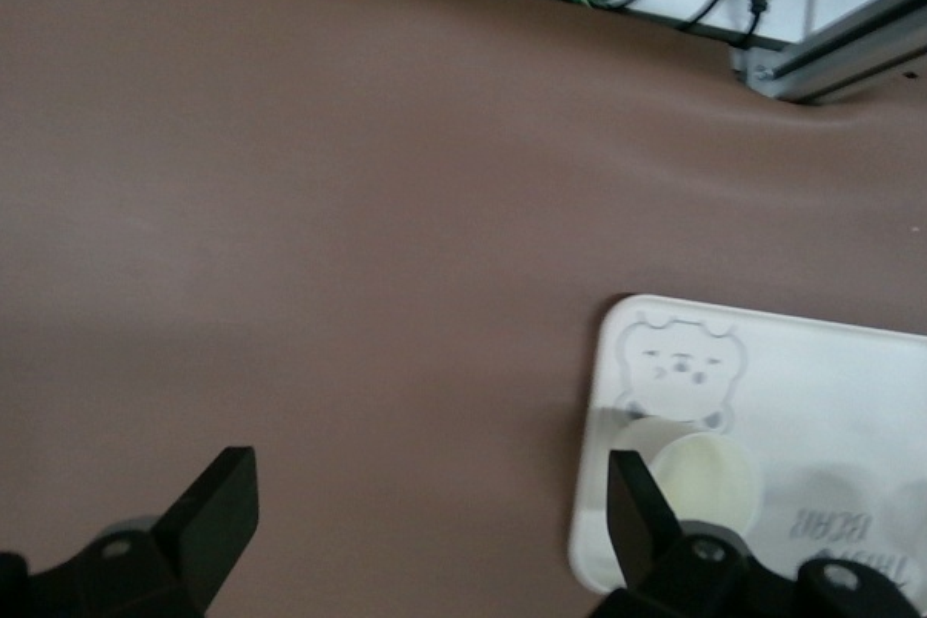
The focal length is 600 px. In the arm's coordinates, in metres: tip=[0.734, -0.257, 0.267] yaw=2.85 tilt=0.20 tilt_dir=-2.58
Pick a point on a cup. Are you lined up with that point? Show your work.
Cup: pixel (707, 478)
Where the gripper would land: (408, 364)
Gap right in the image ≈ 0.213 m
Gap up in the image ≈ -0.086 m
Image right, in the arm's axes = (cos(yaw), sin(yaw)) = (cos(2.85), sin(2.85)) = (-0.958, 0.287)
Image up, in the arm's axes = (-sin(yaw), cos(yaw)) = (-0.287, -0.958)
Move = gap right * image right + gap up * image up = 0.213 * (-0.958, 0.287) + (-0.086) * (-0.287, -0.958) = (-0.179, 0.144) m
Goal = tip + move = (0.734, -0.257) + (-0.179, 0.144) = (0.555, -0.113) m
Length of the move = sqrt((-0.179)^2 + 0.144^2) = 0.230 m
Lined up (within 0.02 m)? 0.230 >= 0.02, so no
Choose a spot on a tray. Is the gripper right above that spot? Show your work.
Tray: pixel (841, 409)
Where the gripper would land: (408, 364)
Gap right in the image ≈ 0.341 m
Gap up in the image ≈ -0.047 m
Image right, in the arm's axes = (cos(yaw), sin(yaw)) = (cos(2.85), sin(2.85)) = (-0.958, 0.287)
Image up, in the arm's axes = (-sin(yaw), cos(yaw)) = (-0.287, -0.958)
Move = gap right * image right + gap up * image up = 0.341 * (-0.958, 0.287) + (-0.047) * (-0.287, -0.958) = (-0.313, 0.143) m
Goal = tip + move = (0.734, -0.257) + (-0.313, 0.143) = (0.421, -0.114) m
Length of the move = sqrt((-0.313)^2 + 0.143^2) = 0.344 m
Lined up (within 0.02 m)? 0.344 >= 0.02, so no
